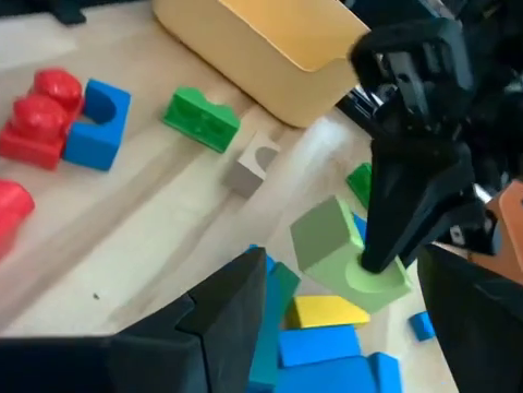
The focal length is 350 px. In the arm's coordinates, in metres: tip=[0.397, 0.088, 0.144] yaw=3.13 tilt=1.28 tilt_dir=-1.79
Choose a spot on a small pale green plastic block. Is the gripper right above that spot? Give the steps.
Small pale green plastic block: pixel (327, 239)
Going straight down, the gripper lands: below the image
Error right in the image ≈ 0.017 m
Error up in the image ≈ 0.035 m
Image right, in the arm's axes = (cos(yaw), sin(yaw)) = (cos(3.13), sin(3.13)) = (-1.000, 0.012)
Image up, in the arm's axes = (-sin(yaw), cos(yaw)) = (-0.012, -1.000)
Move = error right · image right + error up · image up = 0.017 · (-1.000, 0.012) + 0.035 · (-0.012, -1.000) = (-0.017, -0.035) m
New position = tip + move = (0.397, 0.088) + (-0.017, -0.035) = (0.380, 0.053) m
Distance to move = √((-0.017)² + (-0.035)²) = 0.039 m
Lined up (within 0.02 m)? 0.039 ≥ 0.02, so no
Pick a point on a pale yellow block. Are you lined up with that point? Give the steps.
Pale yellow block: pixel (317, 311)
Going straight down, the gripper lands: below the image
Error right in the image ≈ 0.088 m
Error up in the image ≈ 0.078 m
Image right, in the arm's axes = (cos(yaw), sin(yaw)) = (cos(3.13), sin(3.13)) = (-1.000, 0.012)
Image up, in the arm's axes = (-sin(yaw), cos(yaw)) = (-0.012, -1.000)
Move = error right · image right + error up · image up = 0.088 · (-1.000, 0.012) + 0.078 · (-0.012, -1.000) = (-0.089, -0.077) m
New position = tip + move = (0.397, 0.088) + (-0.089, -0.077) = (0.308, 0.011) m
Distance to move = √((-0.089)² + (-0.077)²) = 0.118 m
Lined up (within 0.02 m)? 0.118 ≥ 0.02, so no
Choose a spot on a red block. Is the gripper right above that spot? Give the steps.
Red block: pixel (32, 138)
Going straight down, the gripper lands: below the image
Error right in the image ≈ -0.132 m
Error up in the image ≈ 0.113 m
Image right, in the arm's axes = (cos(yaw), sin(yaw)) = (cos(3.13), sin(3.13)) = (-1.000, 0.012)
Image up, in the arm's axes = (-sin(yaw), cos(yaw)) = (-0.012, -1.000)
Move = error right · image right + error up · image up = -0.132 · (-1.000, 0.012) + 0.113 · (-0.012, -1.000) = (0.131, -0.115) m
New position = tip + move = (0.397, 0.088) + (0.131, -0.115) = (0.528, -0.027) m
Distance to move = √(0.131² + (-0.115)²) = 0.174 m
Lined up (within 0.02 m)? 0.174 ≥ 0.02, so no
